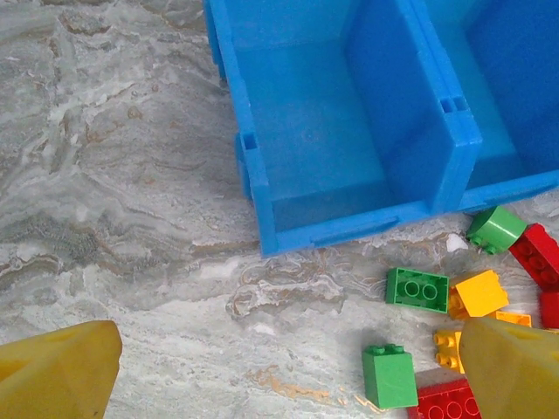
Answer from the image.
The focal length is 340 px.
Question: Which side of the green lego at pixel (390, 388) is the green brick at pixel (495, 229) on in the image, left or right?
Answer: right

Question: On which side of the red lego at pixel (536, 250) do the gripper's jaws appear in the photo, left or right?
Answer: left

Question: On screen, relative to the green brick at pixel (495, 229), is the green lego at pixel (390, 388) up or down?
Answer: down

Question: Determine whether the red lego at pixel (536, 250) is down or up from the green lego at pixel (390, 388) in the image.
Answer: up

